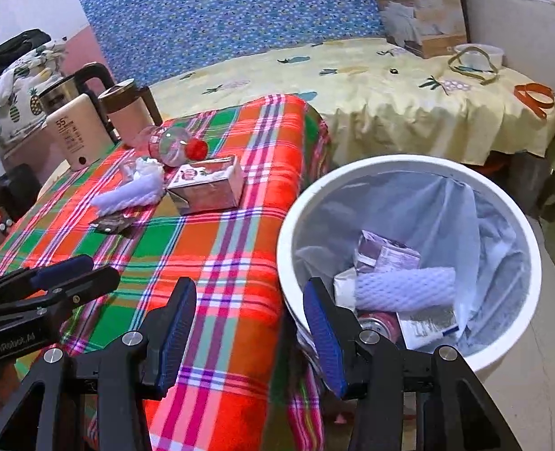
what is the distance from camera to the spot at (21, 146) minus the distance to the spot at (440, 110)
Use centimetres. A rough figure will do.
34 centimeters

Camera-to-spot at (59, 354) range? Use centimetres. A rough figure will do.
6 centimeters

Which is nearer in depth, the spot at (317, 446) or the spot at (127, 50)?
The spot at (317, 446)

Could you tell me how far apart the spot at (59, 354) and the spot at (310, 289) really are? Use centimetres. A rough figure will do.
9 centimeters

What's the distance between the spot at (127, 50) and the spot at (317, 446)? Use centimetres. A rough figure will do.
188 centimeters

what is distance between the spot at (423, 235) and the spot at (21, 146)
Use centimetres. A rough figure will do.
160 centimeters

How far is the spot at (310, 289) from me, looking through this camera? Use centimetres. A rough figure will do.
11 centimeters

